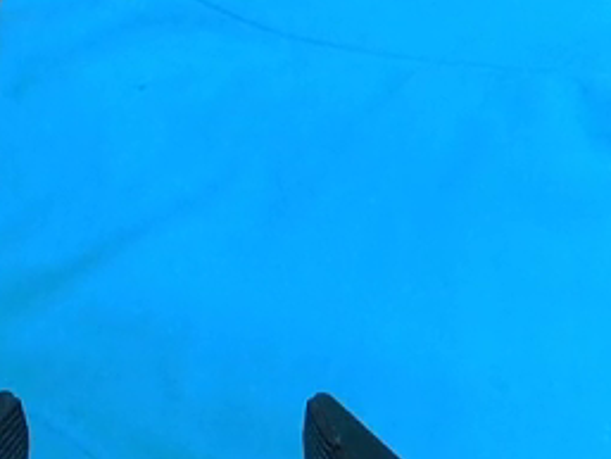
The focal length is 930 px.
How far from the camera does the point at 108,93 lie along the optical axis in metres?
0.24

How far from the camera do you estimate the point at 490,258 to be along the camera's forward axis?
261mm

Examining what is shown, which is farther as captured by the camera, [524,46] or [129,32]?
[524,46]

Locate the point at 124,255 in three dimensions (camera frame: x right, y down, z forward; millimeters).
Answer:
(-47, 7, 239)

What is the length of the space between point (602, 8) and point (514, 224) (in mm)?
67

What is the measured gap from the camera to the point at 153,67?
24.5 centimetres

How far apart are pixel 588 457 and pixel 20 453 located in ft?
0.58

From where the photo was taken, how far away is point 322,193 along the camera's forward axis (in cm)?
25.2

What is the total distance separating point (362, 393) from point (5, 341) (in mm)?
95

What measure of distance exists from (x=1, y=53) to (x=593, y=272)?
170 mm

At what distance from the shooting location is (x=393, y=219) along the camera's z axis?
256 mm

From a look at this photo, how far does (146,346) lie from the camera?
0.24 metres

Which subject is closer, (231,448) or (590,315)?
(231,448)

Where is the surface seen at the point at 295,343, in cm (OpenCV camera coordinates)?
(-0.3, 3.0, 24.7)

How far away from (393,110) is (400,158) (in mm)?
13

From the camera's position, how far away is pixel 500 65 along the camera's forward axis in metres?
0.27

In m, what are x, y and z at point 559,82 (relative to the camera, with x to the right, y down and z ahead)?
(0.070, -0.040, 0.270)

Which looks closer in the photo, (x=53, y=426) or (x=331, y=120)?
(x=53, y=426)

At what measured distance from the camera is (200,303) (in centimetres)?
24.2

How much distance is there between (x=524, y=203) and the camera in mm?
265

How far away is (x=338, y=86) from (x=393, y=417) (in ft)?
0.29
